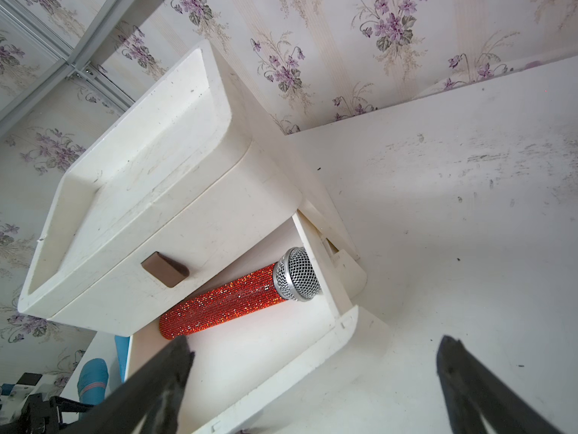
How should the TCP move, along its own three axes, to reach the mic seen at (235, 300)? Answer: 8.2 cm to the left, 12.1 cm down, 14.1 cm forward
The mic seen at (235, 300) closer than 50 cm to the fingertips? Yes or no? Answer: yes
